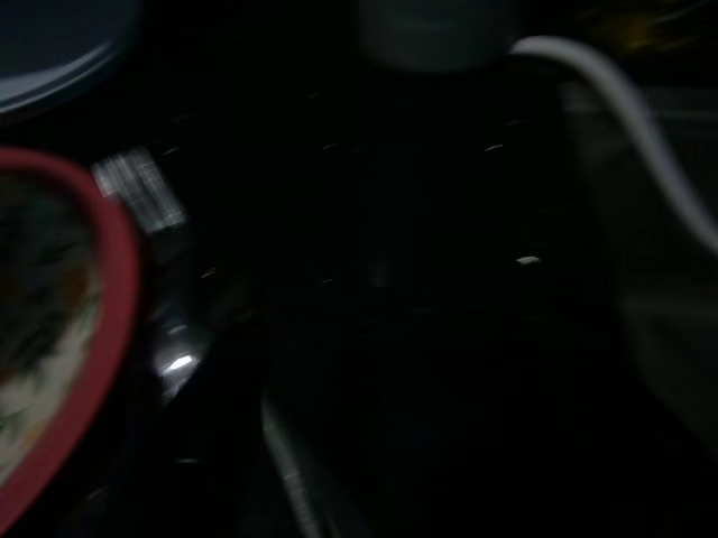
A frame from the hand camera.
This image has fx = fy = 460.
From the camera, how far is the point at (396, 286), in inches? Approx. 7.9 in.
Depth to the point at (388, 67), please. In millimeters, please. Approx. 299 mm.
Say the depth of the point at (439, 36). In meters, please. Approx. 0.269 m.
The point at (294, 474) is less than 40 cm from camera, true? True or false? True.
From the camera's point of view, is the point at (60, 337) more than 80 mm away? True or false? True.
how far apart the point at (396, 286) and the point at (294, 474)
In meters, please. Approx. 0.086 m.
